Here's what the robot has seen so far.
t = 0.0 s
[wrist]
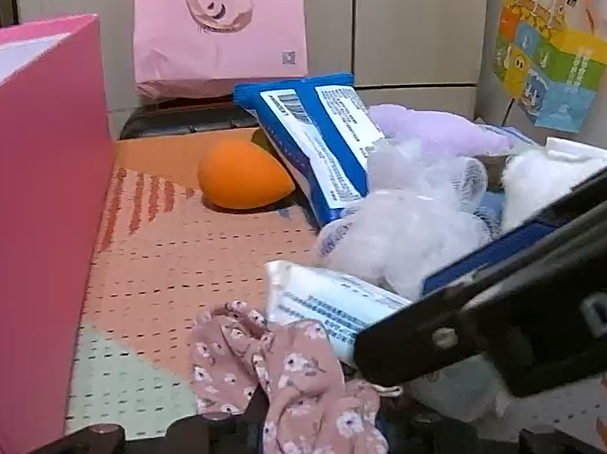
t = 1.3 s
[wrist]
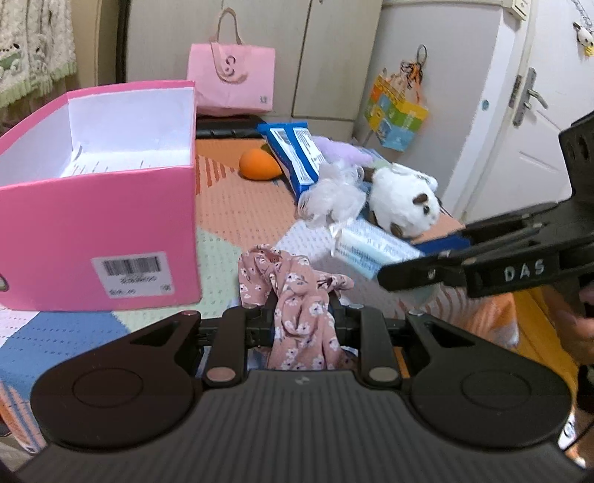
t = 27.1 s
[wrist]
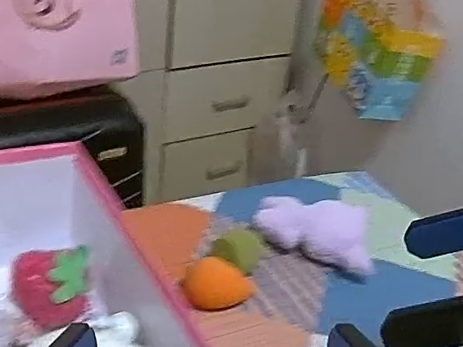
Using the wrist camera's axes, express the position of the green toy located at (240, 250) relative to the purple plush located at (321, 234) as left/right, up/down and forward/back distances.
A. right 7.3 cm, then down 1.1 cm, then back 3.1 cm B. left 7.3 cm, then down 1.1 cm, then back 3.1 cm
B
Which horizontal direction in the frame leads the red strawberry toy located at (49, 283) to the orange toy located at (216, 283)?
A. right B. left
A
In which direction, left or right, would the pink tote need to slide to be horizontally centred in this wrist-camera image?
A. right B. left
A
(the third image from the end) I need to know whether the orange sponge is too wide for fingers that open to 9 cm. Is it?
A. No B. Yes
A
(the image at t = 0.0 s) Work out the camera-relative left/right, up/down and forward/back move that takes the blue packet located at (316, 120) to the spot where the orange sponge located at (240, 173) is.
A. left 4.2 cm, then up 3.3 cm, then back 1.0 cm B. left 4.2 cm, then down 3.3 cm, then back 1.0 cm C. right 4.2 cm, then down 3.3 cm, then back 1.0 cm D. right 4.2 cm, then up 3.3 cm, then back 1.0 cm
B
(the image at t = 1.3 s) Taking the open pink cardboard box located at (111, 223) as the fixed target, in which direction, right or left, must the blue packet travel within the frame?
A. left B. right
A
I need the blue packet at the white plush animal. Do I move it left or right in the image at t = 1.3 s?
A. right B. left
A
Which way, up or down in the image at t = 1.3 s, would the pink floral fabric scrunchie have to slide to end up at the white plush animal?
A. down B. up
B
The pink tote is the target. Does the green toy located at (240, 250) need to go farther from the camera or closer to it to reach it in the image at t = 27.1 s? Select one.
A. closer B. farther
B
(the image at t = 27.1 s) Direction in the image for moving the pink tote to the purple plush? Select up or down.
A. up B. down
B
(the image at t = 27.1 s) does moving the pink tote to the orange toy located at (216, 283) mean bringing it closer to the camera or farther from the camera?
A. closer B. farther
A
